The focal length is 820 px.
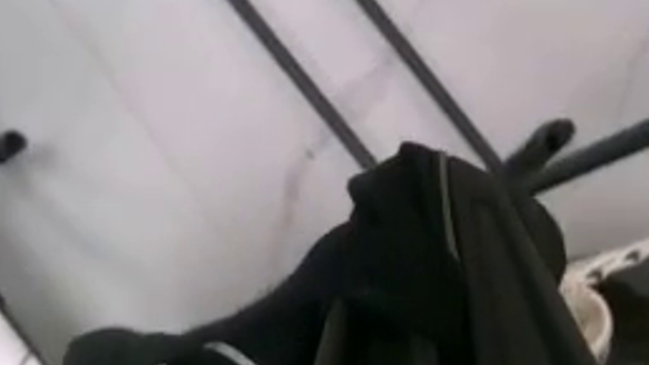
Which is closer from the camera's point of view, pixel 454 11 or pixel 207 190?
pixel 207 190

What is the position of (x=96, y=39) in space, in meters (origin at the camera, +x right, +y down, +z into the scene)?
(-0.256, -0.162, 0.933)

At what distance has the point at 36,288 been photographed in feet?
2.808

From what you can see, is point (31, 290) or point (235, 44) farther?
point (235, 44)

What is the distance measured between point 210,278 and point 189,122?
0.181 m

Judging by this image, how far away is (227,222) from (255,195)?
0.047m

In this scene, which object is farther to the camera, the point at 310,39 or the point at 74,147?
the point at 310,39

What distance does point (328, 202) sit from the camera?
978 millimetres

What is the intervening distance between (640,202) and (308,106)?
506 mm

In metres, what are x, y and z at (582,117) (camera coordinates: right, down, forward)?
(0.364, -0.092, 1.137)

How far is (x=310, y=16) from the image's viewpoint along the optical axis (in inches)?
40.53

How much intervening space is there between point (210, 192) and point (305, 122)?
14.9cm

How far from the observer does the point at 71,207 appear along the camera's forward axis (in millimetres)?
885

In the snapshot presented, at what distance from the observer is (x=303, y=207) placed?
0.970 m

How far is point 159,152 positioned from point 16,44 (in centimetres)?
19.1

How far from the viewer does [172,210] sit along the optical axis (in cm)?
91.9

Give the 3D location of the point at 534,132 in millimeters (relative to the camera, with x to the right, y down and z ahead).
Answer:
(286, -68, 1098)

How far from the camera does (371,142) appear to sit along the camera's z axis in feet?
3.338

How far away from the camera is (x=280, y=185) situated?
967mm

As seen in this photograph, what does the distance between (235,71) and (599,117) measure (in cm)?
52.7

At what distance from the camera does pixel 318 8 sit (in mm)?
1036
